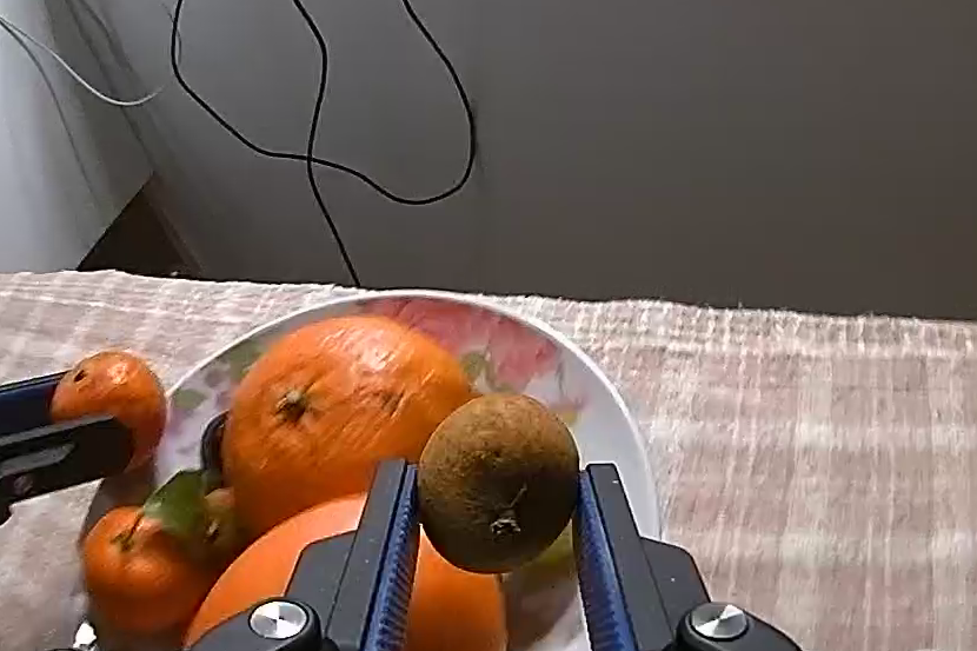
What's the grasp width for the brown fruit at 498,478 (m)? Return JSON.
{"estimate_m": 0.026}

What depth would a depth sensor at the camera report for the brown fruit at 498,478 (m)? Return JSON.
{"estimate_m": 0.112}

